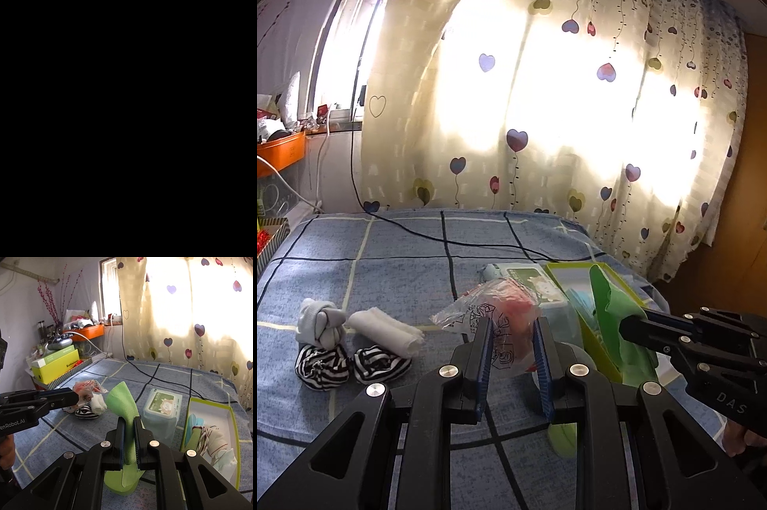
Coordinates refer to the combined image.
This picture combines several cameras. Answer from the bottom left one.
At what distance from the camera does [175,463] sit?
2.36 inches

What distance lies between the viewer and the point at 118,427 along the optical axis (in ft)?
0.33

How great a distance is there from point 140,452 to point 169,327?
23.00 inches

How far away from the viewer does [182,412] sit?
0.32m

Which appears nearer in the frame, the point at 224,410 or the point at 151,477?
the point at 151,477

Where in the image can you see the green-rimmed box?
(233, 432)

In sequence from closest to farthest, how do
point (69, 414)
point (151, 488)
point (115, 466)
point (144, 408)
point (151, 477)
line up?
point (115, 466) → point (151, 488) → point (151, 477) → point (144, 408) → point (69, 414)

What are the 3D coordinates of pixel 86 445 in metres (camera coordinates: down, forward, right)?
(0.149, 0.251, -0.097)

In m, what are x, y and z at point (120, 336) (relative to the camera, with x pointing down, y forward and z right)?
(-0.312, 0.755, -0.037)

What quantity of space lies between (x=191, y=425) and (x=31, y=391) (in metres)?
0.33

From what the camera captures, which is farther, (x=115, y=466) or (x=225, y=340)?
(x=225, y=340)

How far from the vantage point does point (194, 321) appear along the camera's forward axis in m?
0.47

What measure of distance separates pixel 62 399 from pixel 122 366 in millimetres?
485

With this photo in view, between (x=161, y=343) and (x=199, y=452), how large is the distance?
0.53 meters

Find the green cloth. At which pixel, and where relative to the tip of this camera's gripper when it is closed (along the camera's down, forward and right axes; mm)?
(126,404), offset (-21, -5, -3)

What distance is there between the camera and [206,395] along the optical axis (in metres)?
0.37

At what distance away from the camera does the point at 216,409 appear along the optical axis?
288 mm

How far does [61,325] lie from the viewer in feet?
2.68

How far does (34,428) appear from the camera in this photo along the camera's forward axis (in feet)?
0.93
